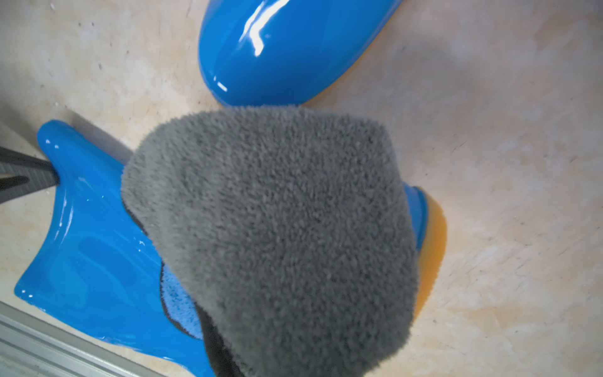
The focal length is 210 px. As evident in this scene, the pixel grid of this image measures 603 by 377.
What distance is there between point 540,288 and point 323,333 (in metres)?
0.230

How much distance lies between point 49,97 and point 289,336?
0.850 feet

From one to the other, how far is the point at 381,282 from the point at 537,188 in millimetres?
178

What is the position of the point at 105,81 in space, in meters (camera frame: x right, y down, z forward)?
(-0.152, -0.086, 0.167)

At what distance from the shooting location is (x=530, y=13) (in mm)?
129

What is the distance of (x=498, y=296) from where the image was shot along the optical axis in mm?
182

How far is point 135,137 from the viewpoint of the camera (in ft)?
0.578

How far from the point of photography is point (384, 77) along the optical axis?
14.5 centimetres

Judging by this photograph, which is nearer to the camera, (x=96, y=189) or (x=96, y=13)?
(x=96, y=13)

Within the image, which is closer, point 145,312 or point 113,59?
point 113,59

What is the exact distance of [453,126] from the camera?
150mm

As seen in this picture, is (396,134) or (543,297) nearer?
(396,134)

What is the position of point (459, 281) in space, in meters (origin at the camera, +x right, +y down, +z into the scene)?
(0.140, 0.067, 0.182)

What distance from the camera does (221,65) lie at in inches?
4.36

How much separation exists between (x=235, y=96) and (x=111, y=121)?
0.434ft

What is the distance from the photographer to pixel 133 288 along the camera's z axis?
0.211 m

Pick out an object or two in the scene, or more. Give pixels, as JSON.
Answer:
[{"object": "cloth", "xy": [277, 235]}]

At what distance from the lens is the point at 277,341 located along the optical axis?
2.41 inches
